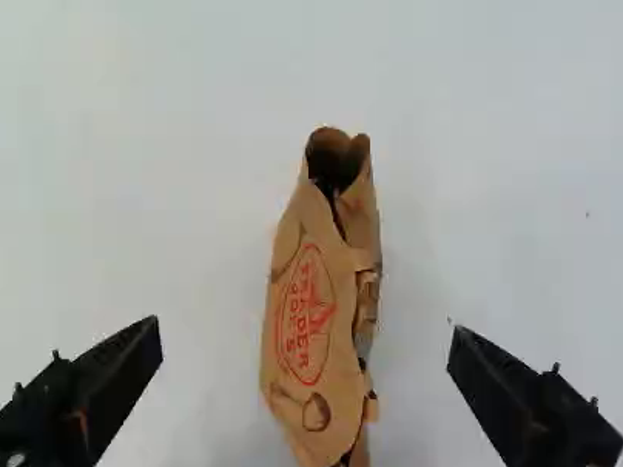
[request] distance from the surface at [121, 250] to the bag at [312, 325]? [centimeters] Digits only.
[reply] 42
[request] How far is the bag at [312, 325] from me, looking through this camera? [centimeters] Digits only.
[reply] 44
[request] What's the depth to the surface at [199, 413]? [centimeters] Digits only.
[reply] 63
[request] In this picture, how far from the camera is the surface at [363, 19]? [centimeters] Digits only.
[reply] 73
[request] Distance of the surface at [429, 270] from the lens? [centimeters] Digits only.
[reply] 68
